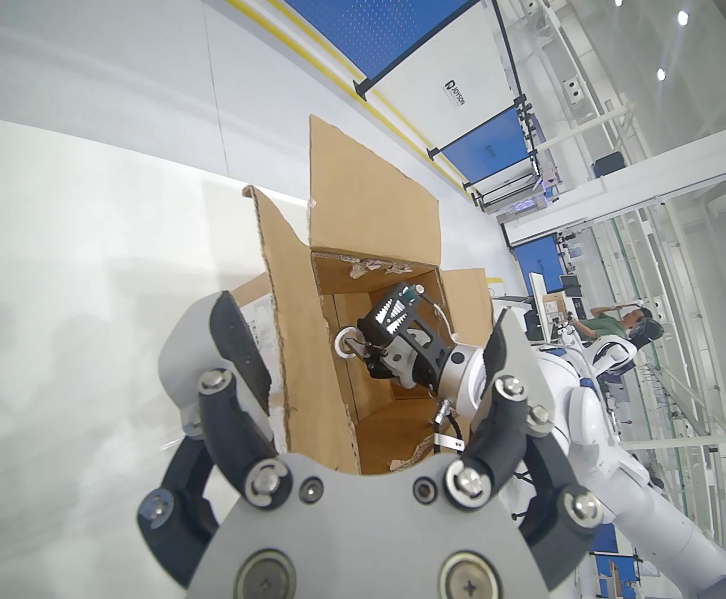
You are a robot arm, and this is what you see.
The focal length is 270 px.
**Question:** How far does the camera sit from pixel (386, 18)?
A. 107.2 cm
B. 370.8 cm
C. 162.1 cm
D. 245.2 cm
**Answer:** C

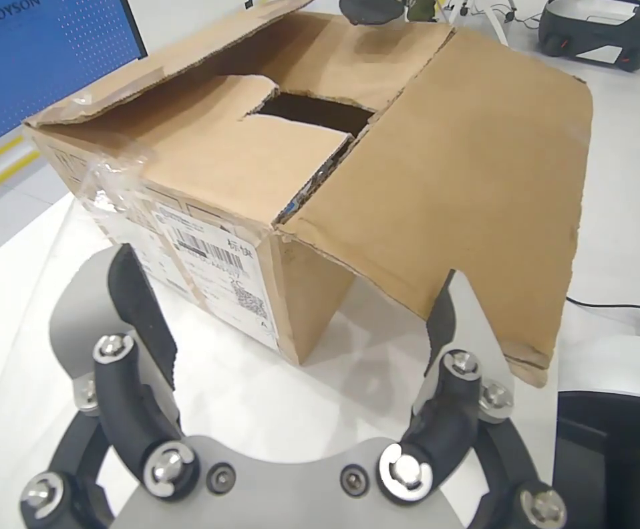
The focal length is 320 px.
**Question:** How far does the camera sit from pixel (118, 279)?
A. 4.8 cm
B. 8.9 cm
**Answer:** B

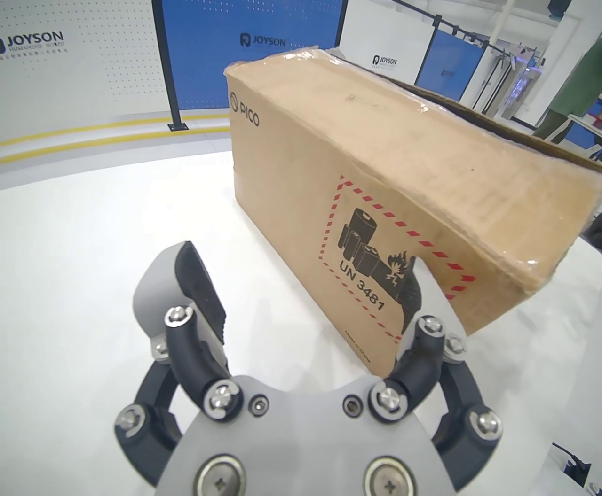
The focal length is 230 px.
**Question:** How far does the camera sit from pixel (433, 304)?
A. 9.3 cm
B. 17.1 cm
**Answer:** A

